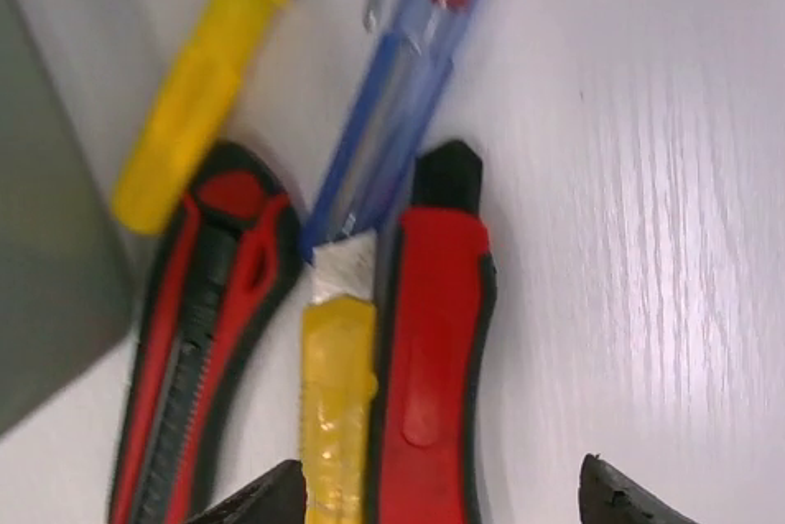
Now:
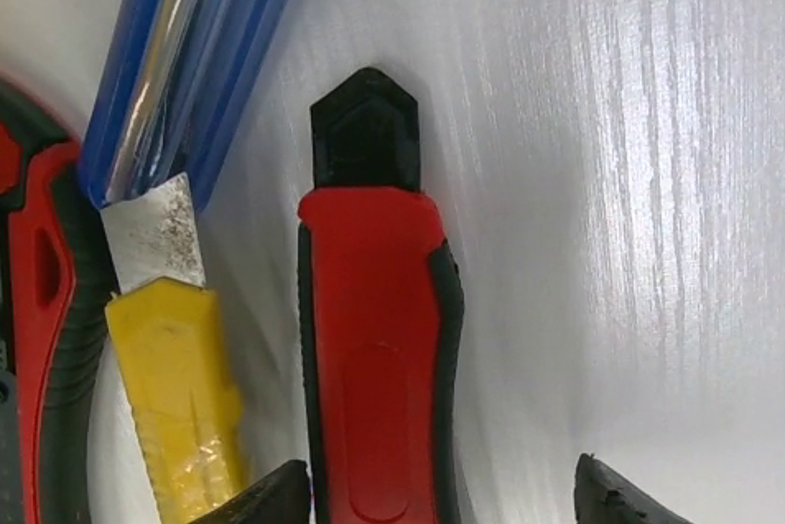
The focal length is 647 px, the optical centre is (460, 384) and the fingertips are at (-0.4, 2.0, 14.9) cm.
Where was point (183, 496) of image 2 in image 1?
[324, 448]
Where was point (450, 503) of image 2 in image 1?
[469, 439]
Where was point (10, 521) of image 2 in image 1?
[170, 448]
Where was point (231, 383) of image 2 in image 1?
[371, 368]
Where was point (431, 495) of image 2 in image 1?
[458, 431]
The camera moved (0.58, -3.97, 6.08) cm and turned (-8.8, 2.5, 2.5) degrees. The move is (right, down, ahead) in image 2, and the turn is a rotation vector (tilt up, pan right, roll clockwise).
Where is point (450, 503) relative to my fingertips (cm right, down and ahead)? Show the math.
In image 1: (469, 439)
Lens distortion: small
Corrected for the turn = (469, 439) rotated by (8.8, -2.5, -2.5) degrees = (441, 340)
Parallax in y = 340 - 503 = -163 px
Pixels from centre = 340 - 384 = -44 px
Depth = (focal length * move down - pixels from centre * move ahead) / parallax = (647 * (-3.97) - (-44) * 6.08) / (-163) = (-2568.59 - (-267.52)) / (-163) = -2301.07 / (-163) = 14.1 cm
Right of the camera = (x - centre x) * depth / focal length = (450 - 460) * 14.1 / 647 = -0.2 cm
Down from the camera = (y - centre y) * depth / focal length = (503 - 384) * 14.1 / 647 = 2.6 cm
From the fingertips = (right, down, depth) - fingertips = (-0.2, 2.6, 14.1) - (-0.4, 2.0, 14.9) = (0.2, 0.6, -0.8) cm
Between the fingers? yes
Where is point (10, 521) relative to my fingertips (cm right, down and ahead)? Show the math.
In image 1: (170, 448)
Lens distortion: small
Corrected for the turn = (170, 448) rotated by (8.8, -2.5, -2.5) degrees = (138, 362)
Parallax in y = 362 - 521 = -159 px
Pixels from centre = 362 - 384 = -22 px
Depth = (focal length * move down - pixels from centre * move ahead) / parallax = (647 * (-3.97) - (-22) * 6.08) / (-159) = (-2568.59 - (-133.76)) / (-159) = -2434.83 / (-159) = 15.3 cm
Right of the camera ~ -10.8 cm
Down from the camera ~ 3.3 cm
From the fingertips = (right, down, depth) - fingertips = (-10.8, 3.3, 15.3) - (-0.4, 2.0, 14.9) = (-10.4, 1.3, 0.4) cm
Between the fingers? no
